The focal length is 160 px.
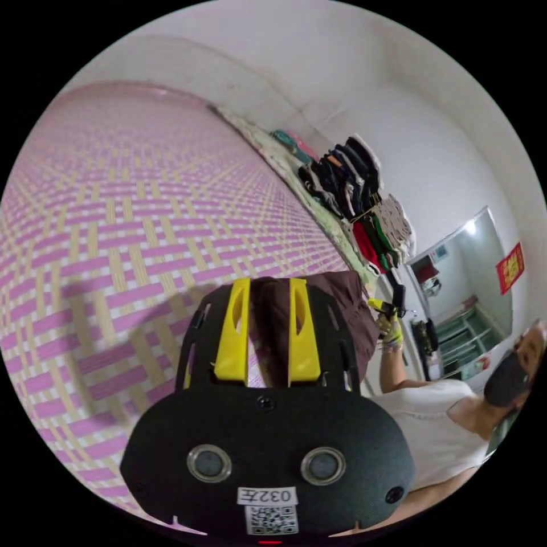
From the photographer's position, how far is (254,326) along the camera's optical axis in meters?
0.220

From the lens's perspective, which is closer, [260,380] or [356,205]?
[260,380]

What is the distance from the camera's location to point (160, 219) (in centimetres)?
20.1

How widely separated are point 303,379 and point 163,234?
0.247 m

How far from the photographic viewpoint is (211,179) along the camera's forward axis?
350 millimetres

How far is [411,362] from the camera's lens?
1487 millimetres

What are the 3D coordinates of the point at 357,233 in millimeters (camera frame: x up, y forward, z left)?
(244, 782, -437)

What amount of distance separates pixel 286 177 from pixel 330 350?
90.8 cm

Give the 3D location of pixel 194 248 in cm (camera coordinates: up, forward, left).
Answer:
(4.7, 22.1, 12.4)

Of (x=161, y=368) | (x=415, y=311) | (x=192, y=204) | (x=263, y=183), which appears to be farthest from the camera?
(x=415, y=311)

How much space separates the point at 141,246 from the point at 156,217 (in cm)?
6.4

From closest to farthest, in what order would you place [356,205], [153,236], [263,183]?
1. [153,236]
2. [263,183]
3. [356,205]

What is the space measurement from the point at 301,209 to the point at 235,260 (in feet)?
1.805

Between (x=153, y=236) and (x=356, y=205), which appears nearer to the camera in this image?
(x=153, y=236)

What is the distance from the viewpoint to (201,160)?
369 millimetres

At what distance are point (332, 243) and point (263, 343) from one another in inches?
25.40

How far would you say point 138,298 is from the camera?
0.455ft

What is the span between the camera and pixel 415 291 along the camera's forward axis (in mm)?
1751

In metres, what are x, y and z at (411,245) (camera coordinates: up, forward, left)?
(0.181, 0.666, -0.724)

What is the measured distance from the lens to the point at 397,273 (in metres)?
1.607

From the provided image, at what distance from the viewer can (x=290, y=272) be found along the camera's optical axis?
36.4 centimetres

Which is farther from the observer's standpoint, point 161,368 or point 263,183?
point 263,183

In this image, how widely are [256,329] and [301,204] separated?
70.0 cm
